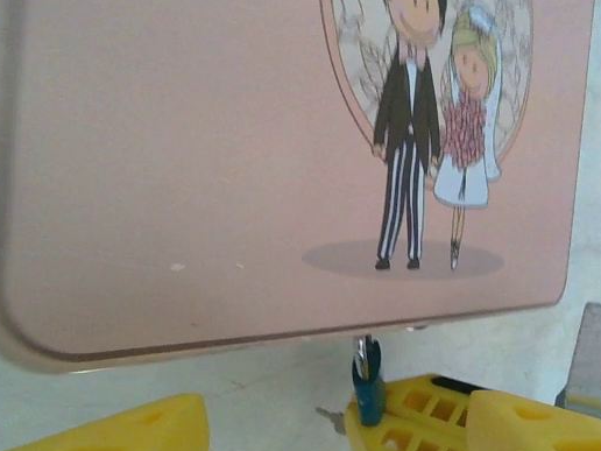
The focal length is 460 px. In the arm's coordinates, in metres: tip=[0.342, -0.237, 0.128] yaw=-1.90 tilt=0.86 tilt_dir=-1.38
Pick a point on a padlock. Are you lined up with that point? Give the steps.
Padlock: pixel (368, 388)
Going straight down, the gripper lands at: (269, 387)
Gap right in the image: about 0.074 m
Gap up in the image: about -0.030 m
Image right, in the arm's axes = (cos(yaw), sin(yaw)) = (cos(-1.90), sin(-1.90)) = (-0.323, -0.946)
Image up, in the arm's axes = (-sin(yaw), cos(yaw)) = (0.946, -0.323)
Move = gap right * image right + gap up * image up = 0.074 * (-0.323, -0.946) + (-0.030) * (0.946, -0.323) = (-0.052, -0.060) m
Goal = tip + move = (0.342, -0.237) + (-0.052, -0.060) = (0.290, -0.297) m
Length of the move = sqrt((-0.052)^2 + (-0.060)^2) = 0.079 m
Lined up (within 0.02 m)? 0.079 >= 0.02, so no
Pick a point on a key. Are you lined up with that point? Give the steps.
Key: pixel (332, 417)
Going straight down, the gripper lands at: (269, 387)
Gap right in the image: about 0.105 m
Gap up in the image: about -0.070 m
Image right, in the arm's axes = (cos(yaw), sin(yaw)) = (cos(-1.90), sin(-1.90)) = (-0.323, -0.946)
Image up, in the arm's axes = (-sin(yaw), cos(yaw)) = (0.946, -0.323)
Move = gap right * image right + gap up * image up = 0.105 * (-0.323, -0.946) + (-0.070) * (0.946, -0.323) = (-0.100, -0.077) m
Goal = tip + move = (0.342, -0.237) + (-0.100, -0.077) = (0.242, -0.314) m
Length of the move = sqrt((-0.100)^2 + (-0.077)^2) = 0.126 m
Lined up (within 0.02 m)? 0.126 >= 0.02, so no
